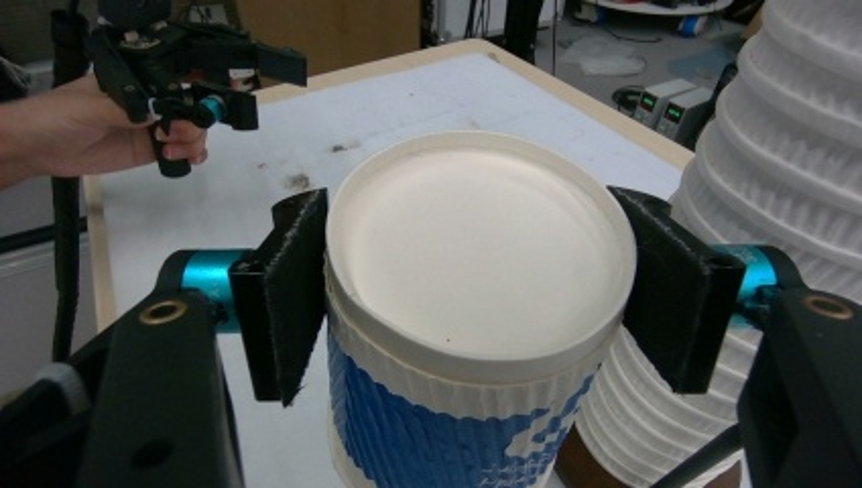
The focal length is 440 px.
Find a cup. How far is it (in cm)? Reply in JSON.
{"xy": [480, 238], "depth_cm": 8.8}
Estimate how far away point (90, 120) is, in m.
0.29
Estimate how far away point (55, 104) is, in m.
0.29
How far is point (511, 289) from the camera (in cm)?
8.2
